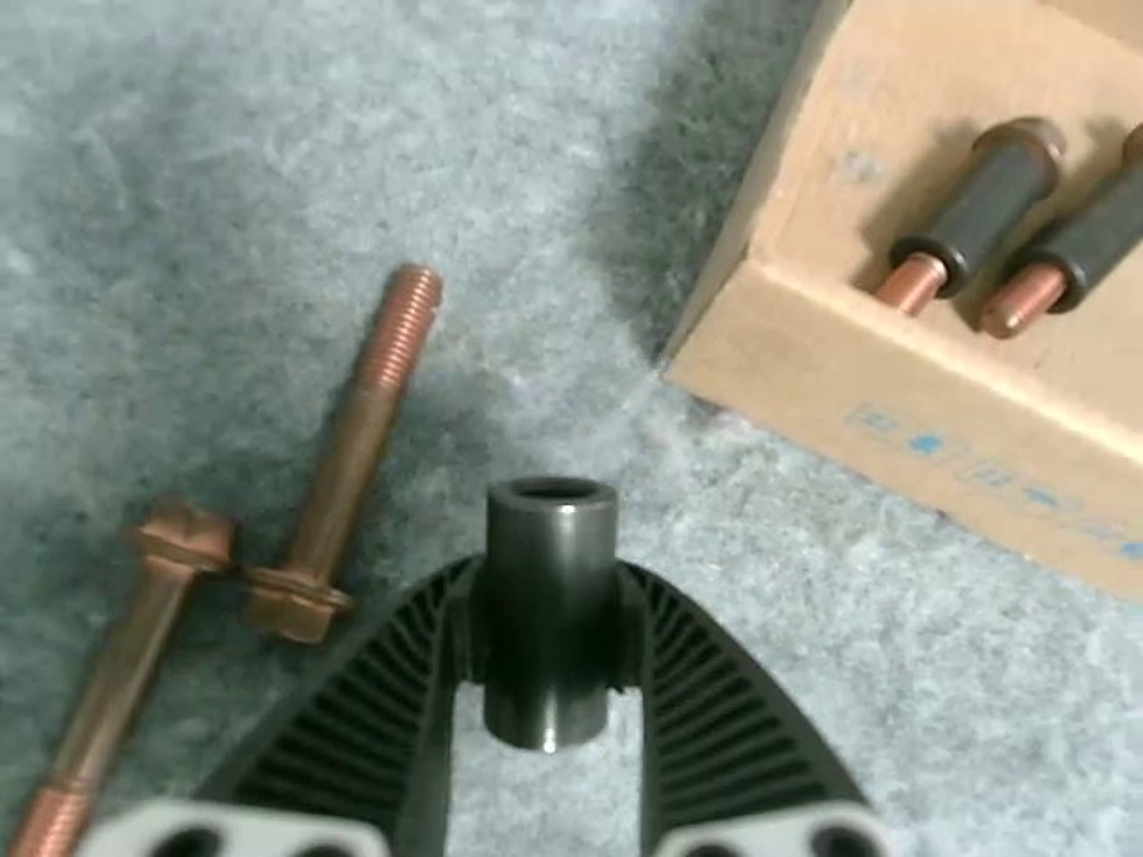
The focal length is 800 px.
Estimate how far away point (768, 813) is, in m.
0.077
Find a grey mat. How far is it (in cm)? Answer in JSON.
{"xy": [216, 161], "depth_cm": 16.3}
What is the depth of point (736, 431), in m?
0.164
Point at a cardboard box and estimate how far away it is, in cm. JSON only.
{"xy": [893, 402], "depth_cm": 13.4}
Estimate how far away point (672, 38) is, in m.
0.189
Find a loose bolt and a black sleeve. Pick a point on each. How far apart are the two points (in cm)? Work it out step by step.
Loose bolt: pixel (359, 449), depth: about 14.5 cm
Black sleeve: pixel (550, 625), depth: about 11.0 cm
Gap in the image plane: about 4.3 cm
Depth gap = 14.5 - 11.0 = 3.5 cm
Distance = sqrt(gap in the image plane^2 + depth gap^2) = sqrt(4.3^2 + 3.5^2) = 5.5 cm
